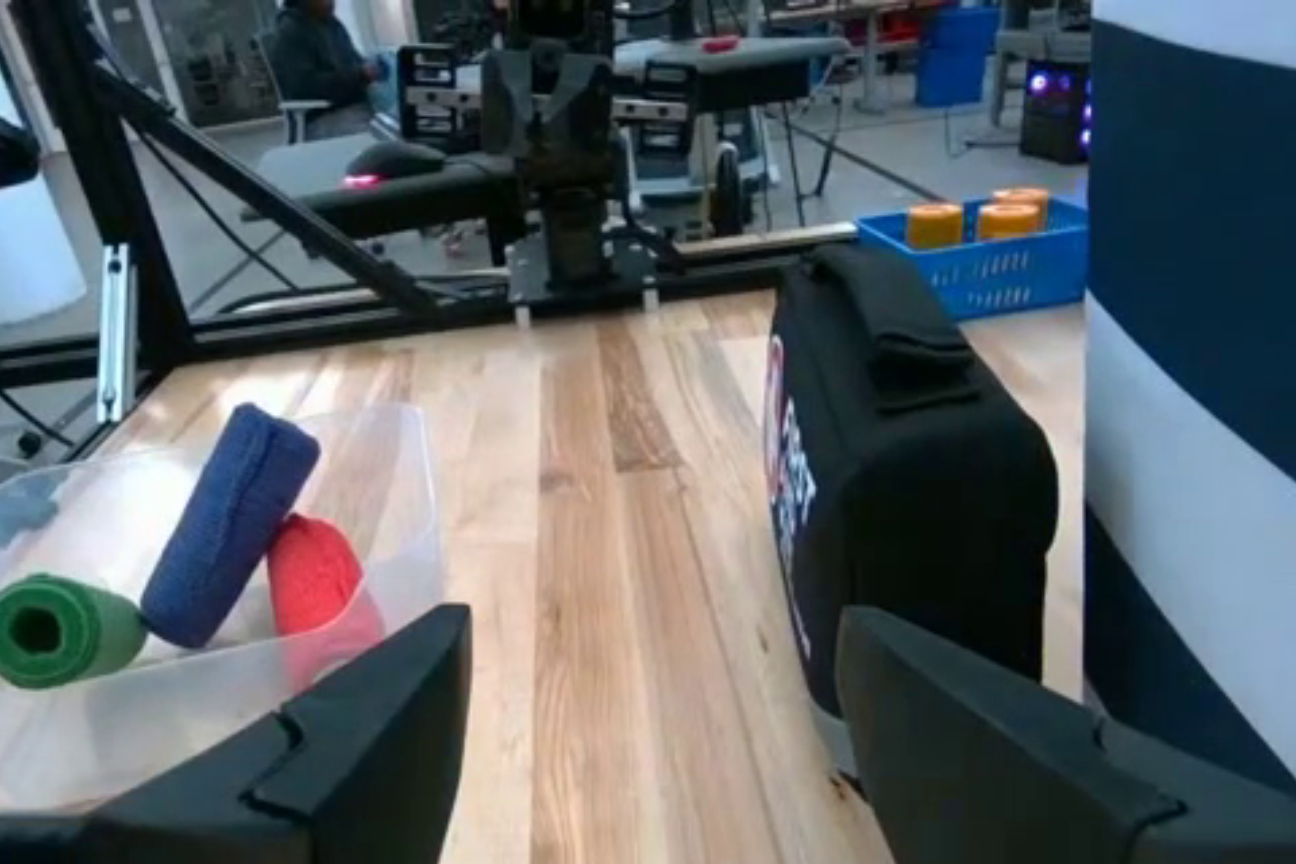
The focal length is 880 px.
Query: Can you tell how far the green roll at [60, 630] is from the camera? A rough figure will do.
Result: 12 inches
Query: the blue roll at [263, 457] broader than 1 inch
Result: Yes
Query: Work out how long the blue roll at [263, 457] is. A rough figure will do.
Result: 4 inches
